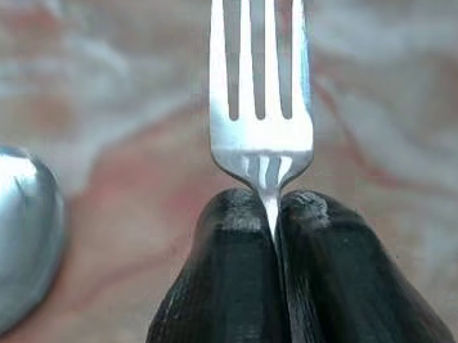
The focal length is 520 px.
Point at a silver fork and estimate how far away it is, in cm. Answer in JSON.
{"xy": [265, 150], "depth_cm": 10.4}
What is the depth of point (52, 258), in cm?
15.4
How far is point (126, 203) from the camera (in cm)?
16.7
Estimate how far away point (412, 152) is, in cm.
19.0
